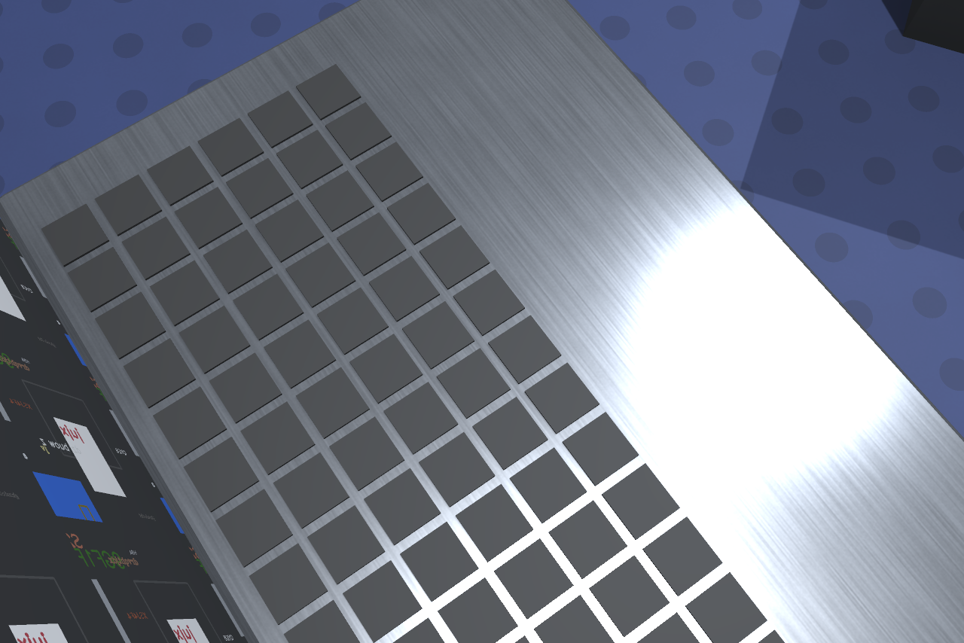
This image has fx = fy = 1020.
- Note to self: check how much farther pixel (771, 314) is from the camera than pixel (70, 481). Round it. Answer in a sentence.
- Pixel (771, 314) is farther by 3 inches.
- Find which of pixel (32, 355) and pixel (433, 160) lies farther from the camera. Answer in a sentence.
- Pixel (433, 160) is further away.
- What distance separates pixel (402, 403) from the camera? Round it. Tell me briefly.
- Close to 12 inches.
